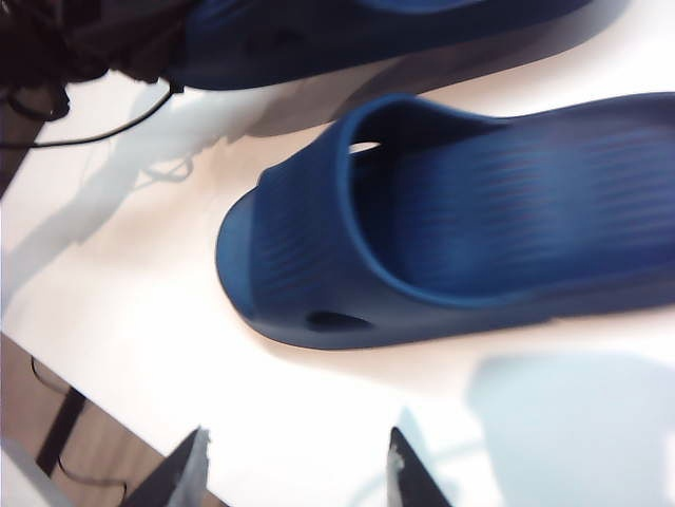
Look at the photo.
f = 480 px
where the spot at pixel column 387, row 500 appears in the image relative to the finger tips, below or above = below
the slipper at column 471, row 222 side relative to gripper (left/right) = right
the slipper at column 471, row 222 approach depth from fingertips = 14 centimeters
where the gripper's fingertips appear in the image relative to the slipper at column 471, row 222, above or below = below
